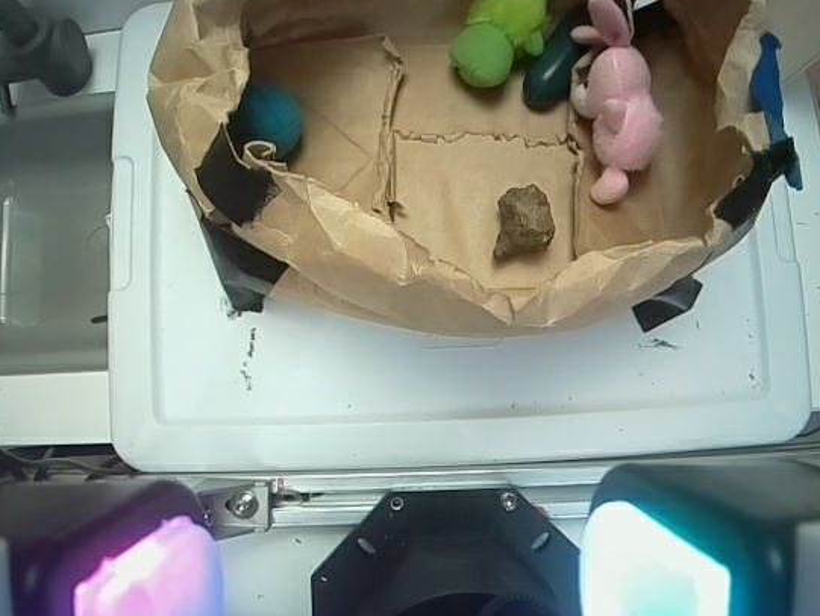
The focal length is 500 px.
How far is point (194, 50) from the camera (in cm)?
19.8
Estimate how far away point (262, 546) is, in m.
0.289
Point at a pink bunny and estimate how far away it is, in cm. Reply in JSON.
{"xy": [616, 93], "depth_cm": 24.6}
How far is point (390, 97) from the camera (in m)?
0.289
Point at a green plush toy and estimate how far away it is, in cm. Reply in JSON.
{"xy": [508, 15], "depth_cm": 26.0}
